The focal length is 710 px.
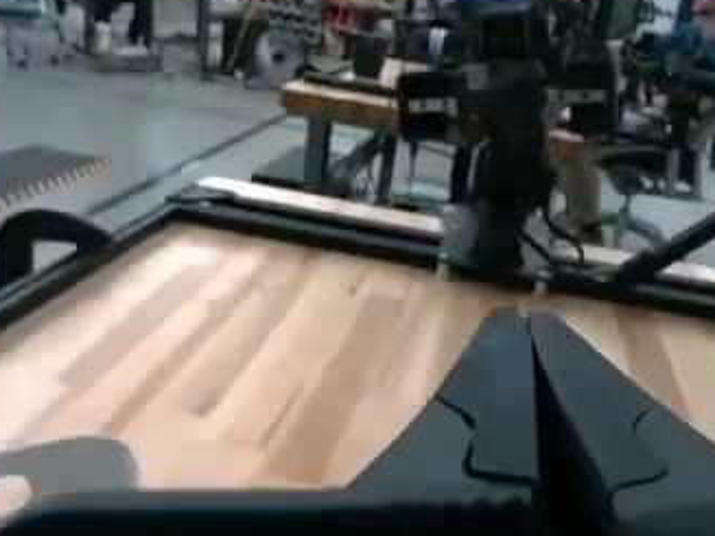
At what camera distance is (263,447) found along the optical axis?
487 mm

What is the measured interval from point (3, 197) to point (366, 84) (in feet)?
6.668

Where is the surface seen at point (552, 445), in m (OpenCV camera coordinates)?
(0.022, 0.020, 0.080)

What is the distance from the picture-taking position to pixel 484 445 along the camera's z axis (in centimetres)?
6.6

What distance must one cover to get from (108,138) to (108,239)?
3.737m

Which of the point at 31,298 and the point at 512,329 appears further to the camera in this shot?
the point at 31,298

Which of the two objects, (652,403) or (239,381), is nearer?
(652,403)

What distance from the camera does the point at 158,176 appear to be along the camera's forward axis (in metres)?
3.747

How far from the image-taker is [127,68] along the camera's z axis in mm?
5538

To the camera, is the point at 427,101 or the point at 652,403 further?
the point at 427,101

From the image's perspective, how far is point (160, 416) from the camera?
1.678 feet

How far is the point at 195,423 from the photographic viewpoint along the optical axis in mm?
506

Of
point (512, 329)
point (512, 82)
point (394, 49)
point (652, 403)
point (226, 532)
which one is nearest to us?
point (226, 532)

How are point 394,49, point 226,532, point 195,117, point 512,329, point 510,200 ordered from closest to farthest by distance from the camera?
point 226,532 → point 512,329 → point 510,200 → point 394,49 → point 195,117

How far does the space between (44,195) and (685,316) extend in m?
3.165

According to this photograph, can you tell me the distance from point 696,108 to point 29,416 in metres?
1.547

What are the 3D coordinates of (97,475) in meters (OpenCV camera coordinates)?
(-0.114, 0.093, 0.343)

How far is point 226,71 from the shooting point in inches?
209.70

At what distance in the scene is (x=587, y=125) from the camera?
0.581 m

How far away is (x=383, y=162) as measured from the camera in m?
2.268

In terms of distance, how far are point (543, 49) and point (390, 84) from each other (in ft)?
4.766

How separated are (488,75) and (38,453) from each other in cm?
41.0

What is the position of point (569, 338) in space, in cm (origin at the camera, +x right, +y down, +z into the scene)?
(2.9, 0.9, 9.3)
